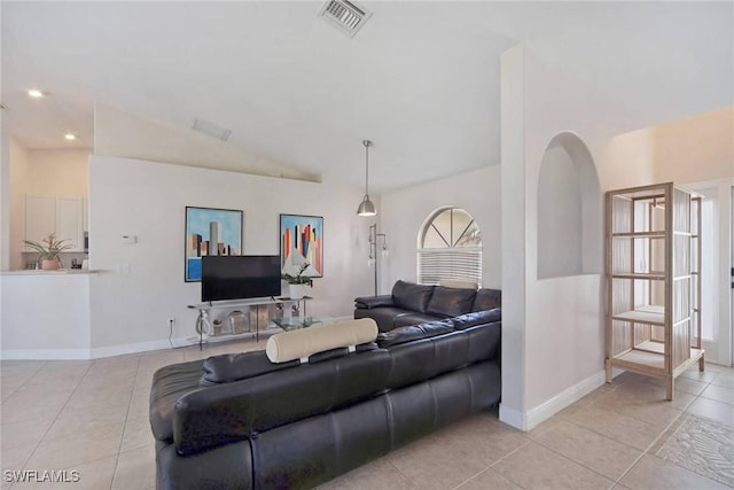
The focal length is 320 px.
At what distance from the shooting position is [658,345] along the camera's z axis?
3566mm

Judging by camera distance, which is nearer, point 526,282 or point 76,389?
point 526,282

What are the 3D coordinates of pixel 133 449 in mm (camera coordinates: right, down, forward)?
(-1619, 1416, 2238)

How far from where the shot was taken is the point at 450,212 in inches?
213

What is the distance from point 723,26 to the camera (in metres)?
2.05

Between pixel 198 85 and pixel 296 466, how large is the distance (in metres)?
3.88

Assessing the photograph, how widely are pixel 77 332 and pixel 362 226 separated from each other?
181 inches

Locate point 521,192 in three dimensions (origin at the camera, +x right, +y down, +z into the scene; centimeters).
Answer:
(113, -39, 237)

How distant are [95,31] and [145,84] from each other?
0.86 metres

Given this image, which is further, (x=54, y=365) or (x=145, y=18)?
(x=54, y=365)

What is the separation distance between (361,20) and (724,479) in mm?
3764

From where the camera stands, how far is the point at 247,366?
1625 millimetres

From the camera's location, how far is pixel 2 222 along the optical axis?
4445 mm

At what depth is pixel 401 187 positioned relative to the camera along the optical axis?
20.0ft

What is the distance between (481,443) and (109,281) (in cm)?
482

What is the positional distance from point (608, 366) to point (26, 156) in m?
8.98

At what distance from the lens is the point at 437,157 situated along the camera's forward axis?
15.0ft

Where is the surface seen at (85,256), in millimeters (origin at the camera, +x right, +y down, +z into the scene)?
(-5207, 212, 5969)

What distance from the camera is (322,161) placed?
5.37 m

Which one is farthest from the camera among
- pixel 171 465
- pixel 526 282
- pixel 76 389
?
pixel 76 389

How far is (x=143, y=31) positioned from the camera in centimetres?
286

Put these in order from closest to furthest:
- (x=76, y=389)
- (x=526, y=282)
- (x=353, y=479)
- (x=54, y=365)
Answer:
(x=353, y=479), (x=526, y=282), (x=76, y=389), (x=54, y=365)

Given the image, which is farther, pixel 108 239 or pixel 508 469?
pixel 108 239
